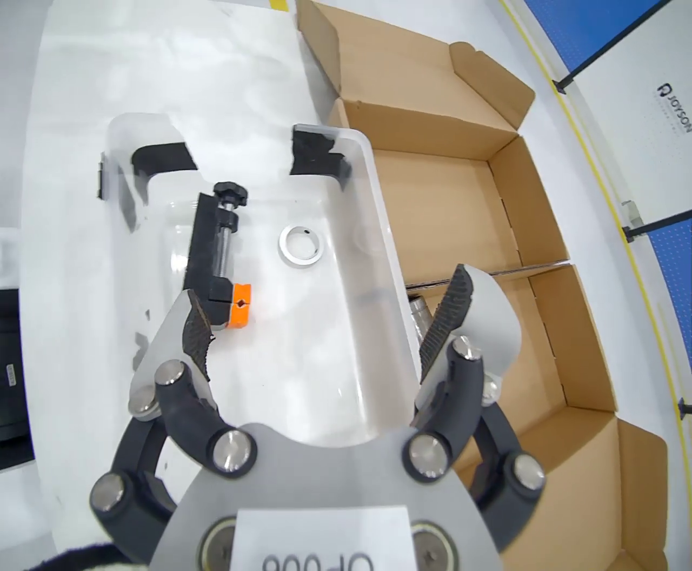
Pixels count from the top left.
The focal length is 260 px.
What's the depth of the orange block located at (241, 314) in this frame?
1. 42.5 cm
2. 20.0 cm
2
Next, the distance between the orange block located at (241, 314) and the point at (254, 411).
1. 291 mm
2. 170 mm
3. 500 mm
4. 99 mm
4
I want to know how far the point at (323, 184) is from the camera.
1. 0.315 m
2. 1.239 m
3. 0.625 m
1
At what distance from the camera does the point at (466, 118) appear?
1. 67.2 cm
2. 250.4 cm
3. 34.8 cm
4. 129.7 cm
3
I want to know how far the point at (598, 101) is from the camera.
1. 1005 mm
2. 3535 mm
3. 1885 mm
3
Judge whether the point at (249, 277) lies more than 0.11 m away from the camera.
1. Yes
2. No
1
